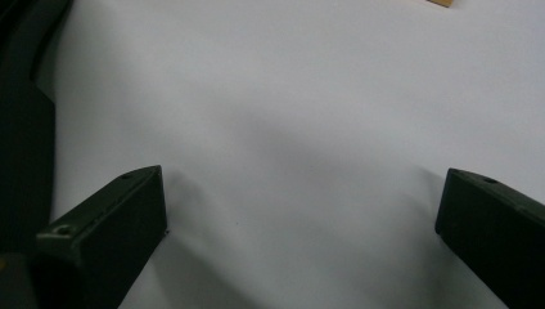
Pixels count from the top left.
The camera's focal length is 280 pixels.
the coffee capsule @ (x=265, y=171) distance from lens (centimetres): No coffee capsule visible
shared white desk sheet in view: Y
